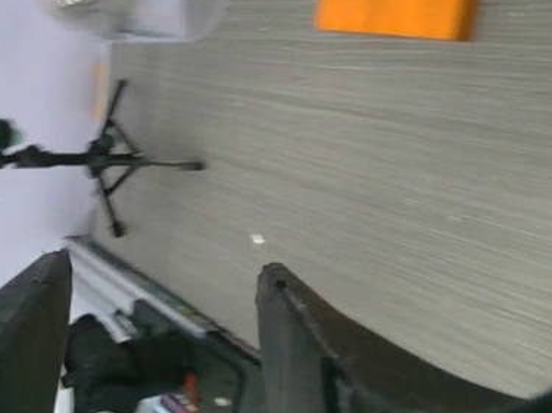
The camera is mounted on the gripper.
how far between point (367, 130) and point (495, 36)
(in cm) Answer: It comes to 11.1 cm.
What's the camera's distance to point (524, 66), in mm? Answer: It's roughly 401 mm from the lens.
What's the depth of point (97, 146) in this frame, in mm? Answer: Roughly 673 mm from the viewpoint.
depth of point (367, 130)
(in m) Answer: Looks like 0.488 m.
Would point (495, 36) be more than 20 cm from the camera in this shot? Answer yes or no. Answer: Yes.
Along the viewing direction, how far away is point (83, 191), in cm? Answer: I'd say 89.6 cm.
